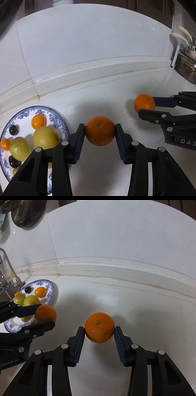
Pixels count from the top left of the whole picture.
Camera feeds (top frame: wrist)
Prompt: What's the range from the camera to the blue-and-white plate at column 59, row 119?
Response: 18.1cm

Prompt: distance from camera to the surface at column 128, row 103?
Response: 22.8cm

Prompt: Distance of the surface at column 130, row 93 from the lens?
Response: 25.6cm

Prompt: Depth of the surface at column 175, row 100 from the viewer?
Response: 12.1cm

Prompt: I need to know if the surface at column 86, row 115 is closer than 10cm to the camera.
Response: no

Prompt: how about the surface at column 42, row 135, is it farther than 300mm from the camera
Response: no

